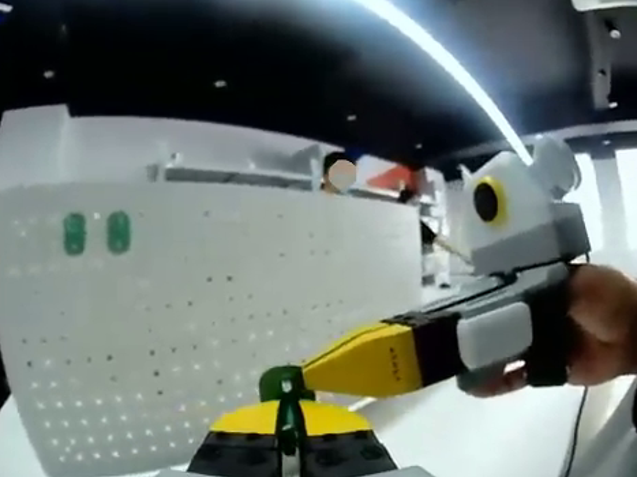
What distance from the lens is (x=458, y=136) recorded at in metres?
3.959

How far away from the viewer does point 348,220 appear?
18.40 inches

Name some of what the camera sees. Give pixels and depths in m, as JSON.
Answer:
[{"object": "white worktop", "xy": [484, 436], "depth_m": 0.301}, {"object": "small green hook", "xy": [283, 395], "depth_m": 0.108}, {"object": "white perforated plate", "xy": [212, 327], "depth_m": 0.314}]

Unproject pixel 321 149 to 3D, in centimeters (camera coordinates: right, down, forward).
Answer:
(4.2, -94.4, 297.0)

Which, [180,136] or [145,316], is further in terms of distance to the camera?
[180,136]

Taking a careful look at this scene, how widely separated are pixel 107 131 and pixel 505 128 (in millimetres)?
4754

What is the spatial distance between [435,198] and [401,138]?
142.8 cm

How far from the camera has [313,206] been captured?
1.387 ft

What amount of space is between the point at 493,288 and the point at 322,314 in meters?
0.310

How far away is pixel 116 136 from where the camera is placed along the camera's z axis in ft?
7.045

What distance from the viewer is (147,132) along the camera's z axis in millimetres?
2344

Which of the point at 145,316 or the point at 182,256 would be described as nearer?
the point at 145,316

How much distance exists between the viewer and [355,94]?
2.855m

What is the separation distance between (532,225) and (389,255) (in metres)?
0.419

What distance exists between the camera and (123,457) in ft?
0.702

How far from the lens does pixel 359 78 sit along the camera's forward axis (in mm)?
2611

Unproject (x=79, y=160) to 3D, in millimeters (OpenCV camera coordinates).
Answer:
(-2143, -793, 1923)

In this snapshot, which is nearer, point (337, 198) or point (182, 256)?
point (182, 256)
